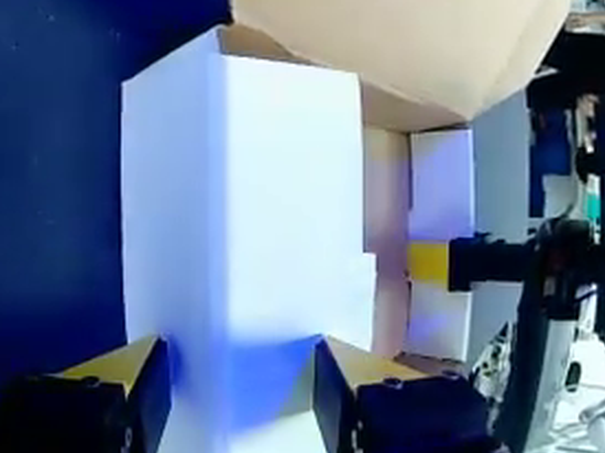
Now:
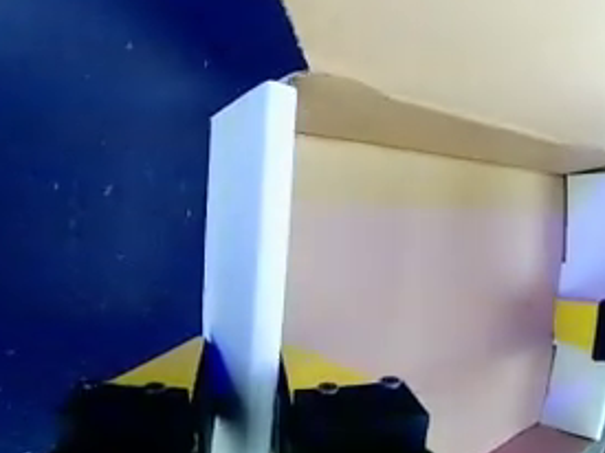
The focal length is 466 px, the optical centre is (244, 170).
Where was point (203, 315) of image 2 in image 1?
[125, 281]
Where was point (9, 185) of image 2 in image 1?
out of view
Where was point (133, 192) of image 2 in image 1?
[59, 157]
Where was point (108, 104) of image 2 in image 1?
[37, 69]
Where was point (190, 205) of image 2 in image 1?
[110, 170]
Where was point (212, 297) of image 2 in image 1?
[138, 257]
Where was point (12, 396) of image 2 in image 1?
out of view
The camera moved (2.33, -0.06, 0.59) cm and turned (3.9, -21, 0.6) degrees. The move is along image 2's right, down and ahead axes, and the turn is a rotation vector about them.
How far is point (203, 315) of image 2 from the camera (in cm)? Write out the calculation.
Match in image 1: (125, 281)
Lens distortion: small
With the camera's turn undone = (125, 281) rotated by (-3.9, 21, -0.6) degrees = (299, 313)
Parallax in x = 299 - 203 = 96 px
Pixels from centre = 299 - 244 = 55 px
Depth = (focal length * move right - pixels from centre * move ahead) / parallax = (466 * 2.33 - 55 * 0.59) / 96 = (1085.78 - 32.45) / 96 = 1053.33 / 96 = 11.0 cm
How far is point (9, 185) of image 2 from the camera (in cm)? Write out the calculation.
Match in image 1: out of view, so can't triangulate
Estimated depth ~ 9.9 cm
